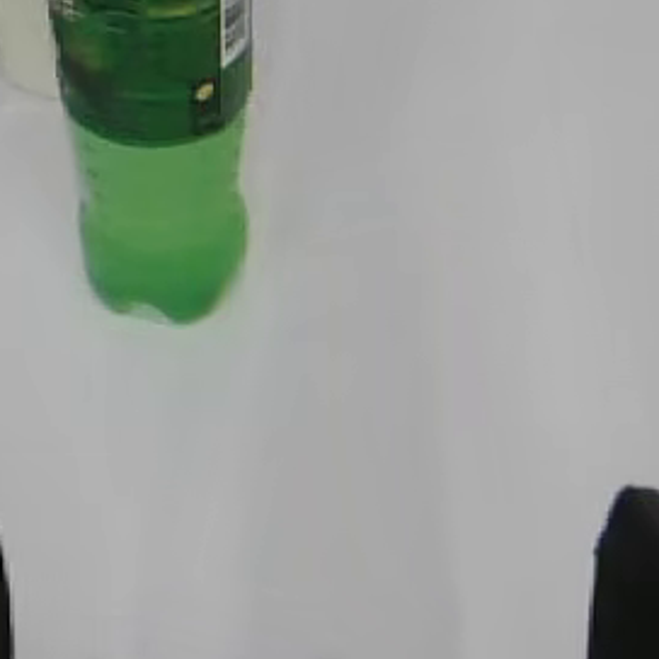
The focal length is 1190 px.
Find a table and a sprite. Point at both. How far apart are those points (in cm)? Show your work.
Table: pixel (556, 170), depth ≈ 47.1 cm
Sprite: pixel (146, 61), depth ≈ 32.2 cm
Difference across the image ≈ 14.1 cm
Depth difference = 47.1 − 32.2 = 14.9 cm
Straight-line distance = √(difference across the image² + depth difference²) = √(14.1² + 14.9²) = 20.5 cm
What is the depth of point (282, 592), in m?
0.353
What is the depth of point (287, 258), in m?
0.436
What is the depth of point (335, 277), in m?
0.431
